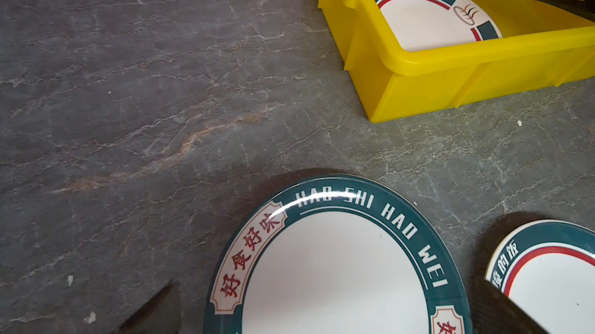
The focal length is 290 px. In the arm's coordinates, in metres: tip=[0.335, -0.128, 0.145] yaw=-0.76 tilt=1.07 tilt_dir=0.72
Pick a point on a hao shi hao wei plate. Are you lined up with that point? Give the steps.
Hao shi hao wei plate: pixel (333, 301)
Spot straight below the gripper: (296, 320)
Offset right in the picture ≈ 0.026 m
Offset up in the picture ≈ 0.011 m
Picture right, in the arm's axes = (cos(yaw), sin(yaw)) = (cos(-0.76), sin(-0.76)) = (0.725, -0.689)
Picture up, in the arm's axes = (-sin(yaw), cos(yaw)) = (0.689, 0.725)
Move = offset right × picture right + offset up × picture up = 0.026 × (0.725, -0.689) + 0.011 × (0.689, 0.725) = (0.026, -0.010) m
Goal = tip + move = (0.335, -0.128) + (0.026, -0.010) = (0.361, -0.138) m
Distance to move = √(0.026² + (-0.010)²) = 0.028 m
Lined up (within 0.02 m)? 0.028 ≥ 0.02, so no
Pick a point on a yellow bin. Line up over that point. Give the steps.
Yellow bin: pixel (433, 84)
Spot straight below the gripper: (296, 320)
Offset right in the picture ≈ 0.107 m
Offset up in the picture ≈ 0.165 m
Picture right, in the arm's axes = (cos(yaw), sin(yaw)) = (cos(-0.76), sin(-0.76)) = (0.725, -0.689)
Picture up, in the arm's axes = (-sin(yaw), cos(yaw)) = (0.689, 0.725)
Move = offset right × picture right + offset up × picture up = 0.107 × (0.725, -0.689) + 0.165 × (0.689, 0.725) = (0.191, 0.046) m
Goal = tip + move = (0.335, -0.128) + (0.191, 0.046) = (0.526, -0.082) m
Distance to move = √(0.191² + 0.046²) = 0.196 m
Already lined up (within 0.02 m)? 0.196 ≥ 0.02, so no
